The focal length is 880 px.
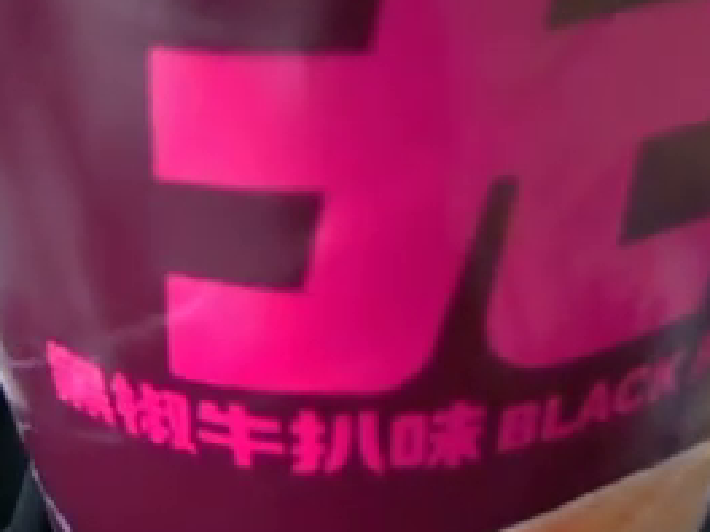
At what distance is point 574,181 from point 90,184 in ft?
0.087

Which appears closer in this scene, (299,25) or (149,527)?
(299,25)

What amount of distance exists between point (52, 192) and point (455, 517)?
0.110ft

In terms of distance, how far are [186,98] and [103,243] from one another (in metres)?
0.011

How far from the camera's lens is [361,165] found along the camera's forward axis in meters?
0.046

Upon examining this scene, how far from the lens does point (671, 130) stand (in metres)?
0.048

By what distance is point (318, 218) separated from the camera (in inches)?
1.86

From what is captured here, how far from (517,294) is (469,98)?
0.041 ft

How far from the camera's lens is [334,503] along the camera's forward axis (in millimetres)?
58

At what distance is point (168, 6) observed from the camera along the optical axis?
0.138 feet

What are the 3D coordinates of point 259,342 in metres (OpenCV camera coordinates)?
(-0.006, 0.005, 0.052)

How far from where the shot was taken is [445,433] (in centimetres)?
5.5

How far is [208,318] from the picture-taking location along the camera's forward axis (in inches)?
2.01

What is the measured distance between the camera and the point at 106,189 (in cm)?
4.8

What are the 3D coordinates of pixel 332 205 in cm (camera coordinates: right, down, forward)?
(-0.1, -0.3, 4.7)

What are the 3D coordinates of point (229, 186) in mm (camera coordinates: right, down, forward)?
(-7, -4, 47)

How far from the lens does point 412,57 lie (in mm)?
43
